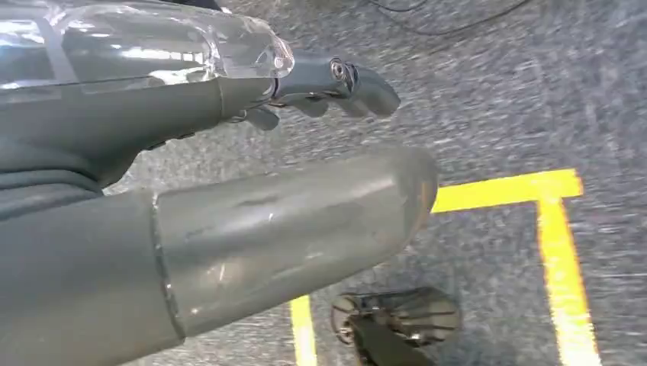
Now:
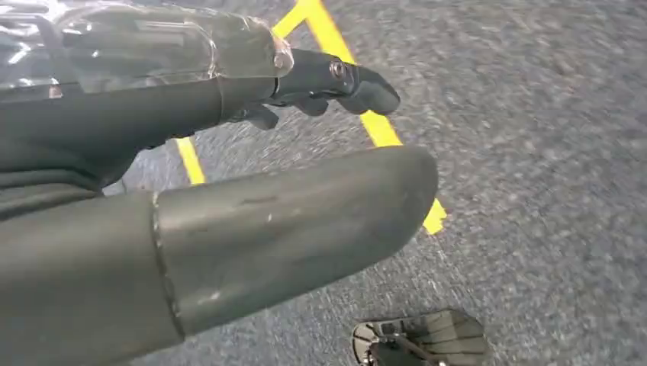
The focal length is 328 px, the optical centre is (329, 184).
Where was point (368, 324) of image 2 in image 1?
[347, 297]
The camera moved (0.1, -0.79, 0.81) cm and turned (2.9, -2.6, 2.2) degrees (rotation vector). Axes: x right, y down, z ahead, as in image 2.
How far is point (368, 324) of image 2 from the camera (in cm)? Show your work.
Same point in image 1: (347, 297)
Lens distortion: small
Corrected for the turn = (347, 297) rotated by (-2.9, 2.6, -2.2) degrees = (367, 315)
Parallax in y = 315 - 324 = -9 px, too small to triangulate
Estimated depth ≈ 57.3 cm
